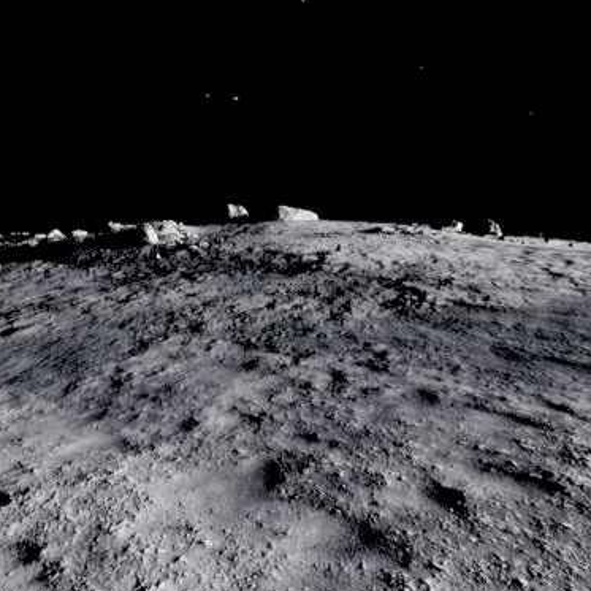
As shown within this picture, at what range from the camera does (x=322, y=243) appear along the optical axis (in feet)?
137

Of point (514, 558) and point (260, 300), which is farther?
point (260, 300)

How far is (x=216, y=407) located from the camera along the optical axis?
28.5 ft

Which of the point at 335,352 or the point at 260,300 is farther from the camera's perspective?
the point at 260,300

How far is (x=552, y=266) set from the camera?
25.7 metres

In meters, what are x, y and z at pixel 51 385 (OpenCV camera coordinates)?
(-5.58, 2.06, 10.69)

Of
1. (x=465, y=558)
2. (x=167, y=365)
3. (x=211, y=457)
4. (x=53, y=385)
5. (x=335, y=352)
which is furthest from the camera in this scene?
(x=335, y=352)

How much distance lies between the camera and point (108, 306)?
20572 mm

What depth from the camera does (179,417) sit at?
829 centimetres

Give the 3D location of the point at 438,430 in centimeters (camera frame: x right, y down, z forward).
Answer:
(194, 193, 740)

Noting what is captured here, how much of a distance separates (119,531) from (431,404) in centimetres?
569

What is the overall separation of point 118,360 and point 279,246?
2917 centimetres

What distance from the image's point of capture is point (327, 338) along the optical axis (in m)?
14.4

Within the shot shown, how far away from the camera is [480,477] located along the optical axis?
5.82m

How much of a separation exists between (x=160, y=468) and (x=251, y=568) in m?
2.50

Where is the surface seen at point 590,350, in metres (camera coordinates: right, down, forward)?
(6.42, 1.33, 12.51)

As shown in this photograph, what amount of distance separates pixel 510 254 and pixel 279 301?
18533 mm

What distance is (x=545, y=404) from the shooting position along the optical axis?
8.75 metres

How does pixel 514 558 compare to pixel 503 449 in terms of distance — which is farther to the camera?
pixel 503 449

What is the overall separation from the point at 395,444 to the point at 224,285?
18.5 metres

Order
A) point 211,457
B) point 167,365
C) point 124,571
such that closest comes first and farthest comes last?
point 124,571
point 211,457
point 167,365

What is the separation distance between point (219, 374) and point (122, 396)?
2214 millimetres

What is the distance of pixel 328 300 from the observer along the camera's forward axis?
64.9 feet
